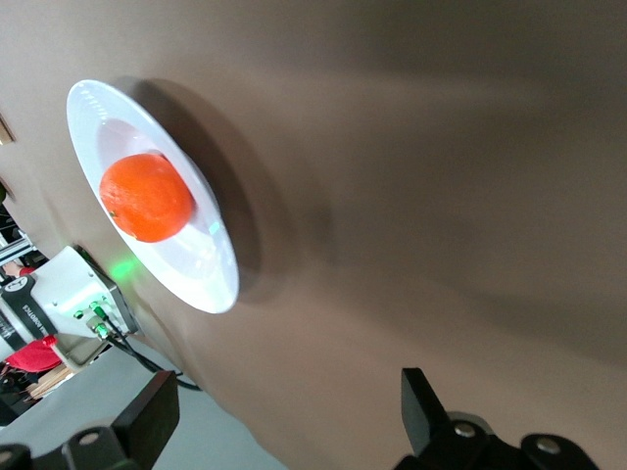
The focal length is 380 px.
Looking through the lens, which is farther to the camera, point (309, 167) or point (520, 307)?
point (309, 167)

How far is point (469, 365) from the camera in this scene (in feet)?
0.747

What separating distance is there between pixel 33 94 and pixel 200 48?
14.14 inches

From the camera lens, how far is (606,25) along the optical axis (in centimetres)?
11.4

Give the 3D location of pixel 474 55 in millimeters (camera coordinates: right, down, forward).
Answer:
(59, -68, 140)

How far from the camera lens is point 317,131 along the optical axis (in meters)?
0.207

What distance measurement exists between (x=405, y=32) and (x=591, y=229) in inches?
4.20

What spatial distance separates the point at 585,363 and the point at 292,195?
18.2 centimetres

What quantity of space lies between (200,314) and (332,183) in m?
0.345

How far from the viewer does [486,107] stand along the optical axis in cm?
14.7

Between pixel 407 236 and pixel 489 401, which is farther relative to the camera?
pixel 489 401

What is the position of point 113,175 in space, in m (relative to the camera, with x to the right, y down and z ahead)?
(-0.151, -0.045, 0.281)

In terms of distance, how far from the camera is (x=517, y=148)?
5.81 inches

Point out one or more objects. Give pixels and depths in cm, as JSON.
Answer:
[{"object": "orange", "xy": [147, 195], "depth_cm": 28.1}, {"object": "plate", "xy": [212, 284], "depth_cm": 33.5}]

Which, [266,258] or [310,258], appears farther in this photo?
[266,258]

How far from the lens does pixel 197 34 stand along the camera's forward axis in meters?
0.226

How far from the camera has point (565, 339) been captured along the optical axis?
0.178 m

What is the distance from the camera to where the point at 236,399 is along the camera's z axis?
60.6 cm
